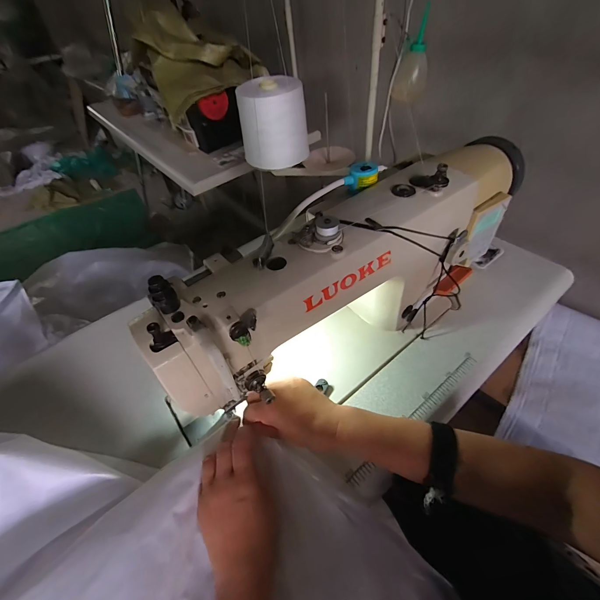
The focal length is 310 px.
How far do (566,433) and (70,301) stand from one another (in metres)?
1.752

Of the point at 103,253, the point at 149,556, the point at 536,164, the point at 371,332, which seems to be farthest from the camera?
the point at 103,253

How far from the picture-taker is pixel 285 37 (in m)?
1.009

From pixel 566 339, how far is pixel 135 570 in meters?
0.909

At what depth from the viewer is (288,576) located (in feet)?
1.045

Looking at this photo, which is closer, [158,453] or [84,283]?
[158,453]

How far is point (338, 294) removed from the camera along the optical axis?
1.127 feet

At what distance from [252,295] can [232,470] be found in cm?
19.7

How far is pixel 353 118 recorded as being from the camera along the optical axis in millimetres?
721

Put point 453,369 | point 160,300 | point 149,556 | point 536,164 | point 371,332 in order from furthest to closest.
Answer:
1. point 536,164
2. point 371,332
3. point 453,369
4. point 149,556
5. point 160,300

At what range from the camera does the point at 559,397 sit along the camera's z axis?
0.634 metres

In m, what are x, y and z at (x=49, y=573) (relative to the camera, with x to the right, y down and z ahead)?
(-0.228, 0.249, 0.282)

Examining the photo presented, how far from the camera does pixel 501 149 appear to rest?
0.485 meters

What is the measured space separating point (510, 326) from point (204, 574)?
0.559m

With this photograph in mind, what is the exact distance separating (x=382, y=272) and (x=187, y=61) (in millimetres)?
1031

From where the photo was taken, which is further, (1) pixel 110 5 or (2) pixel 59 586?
(1) pixel 110 5

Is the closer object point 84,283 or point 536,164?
point 536,164

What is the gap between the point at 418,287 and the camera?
484mm

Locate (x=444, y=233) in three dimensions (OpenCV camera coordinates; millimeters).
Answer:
(201, -93, 431)

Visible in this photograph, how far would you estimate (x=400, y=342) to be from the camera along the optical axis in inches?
19.65

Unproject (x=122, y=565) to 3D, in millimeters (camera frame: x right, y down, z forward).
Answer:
(-168, 251, 292)

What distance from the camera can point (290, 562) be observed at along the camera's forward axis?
324mm

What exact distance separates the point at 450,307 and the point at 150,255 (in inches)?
50.93
